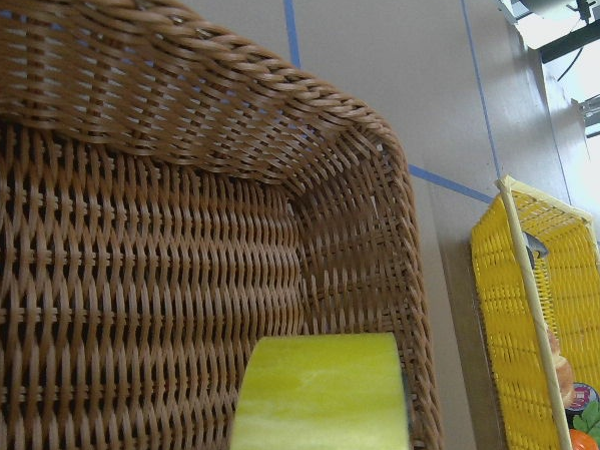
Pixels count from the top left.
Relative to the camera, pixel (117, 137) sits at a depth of 0.198 meters.
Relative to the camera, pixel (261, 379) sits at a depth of 0.145 meters.
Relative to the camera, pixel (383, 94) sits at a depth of 0.430 meters.
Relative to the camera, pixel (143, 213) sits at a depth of 0.206 meters.
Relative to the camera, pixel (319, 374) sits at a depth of 0.146 meters.
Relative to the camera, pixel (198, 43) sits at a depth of 0.169 meters.
